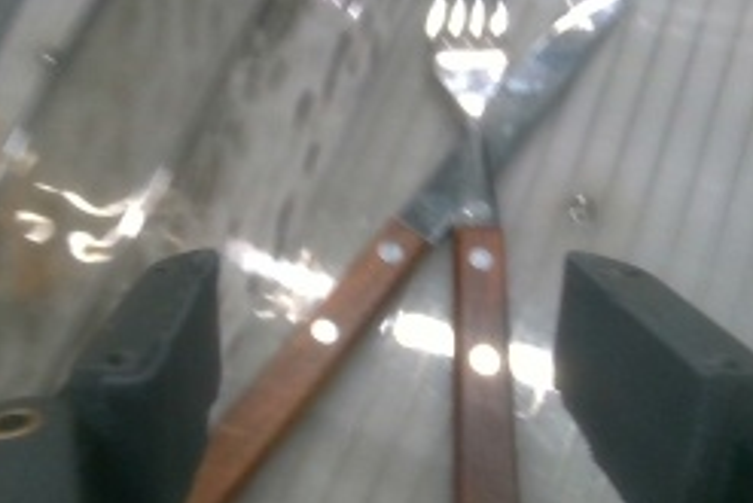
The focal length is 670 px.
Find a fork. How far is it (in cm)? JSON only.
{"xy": [464, 22], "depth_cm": 21.5}
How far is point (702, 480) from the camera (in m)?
0.071
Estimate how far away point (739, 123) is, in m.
0.190
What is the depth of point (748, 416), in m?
0.069
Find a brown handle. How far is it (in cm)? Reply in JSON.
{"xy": [260, 419], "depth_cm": 16.8}
